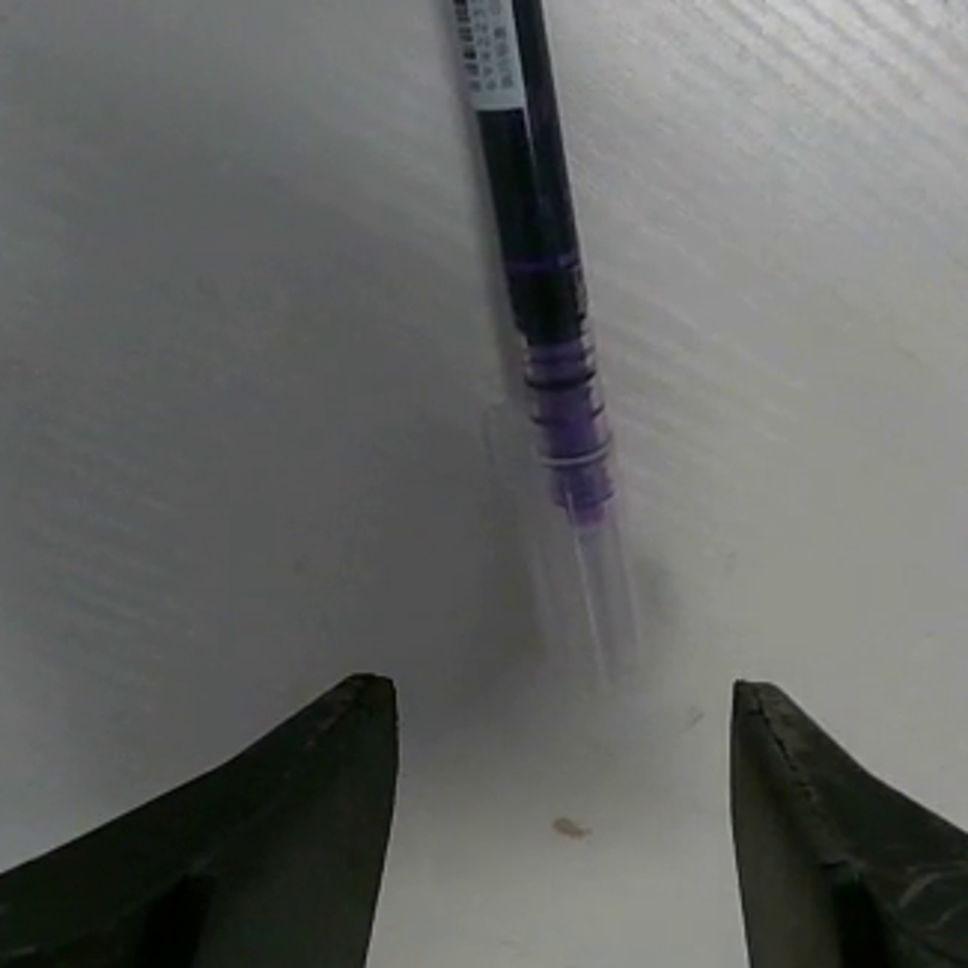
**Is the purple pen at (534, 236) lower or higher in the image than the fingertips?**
higher

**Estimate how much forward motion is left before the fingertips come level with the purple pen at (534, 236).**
3.7 centimetres

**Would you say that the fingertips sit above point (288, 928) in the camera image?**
yes

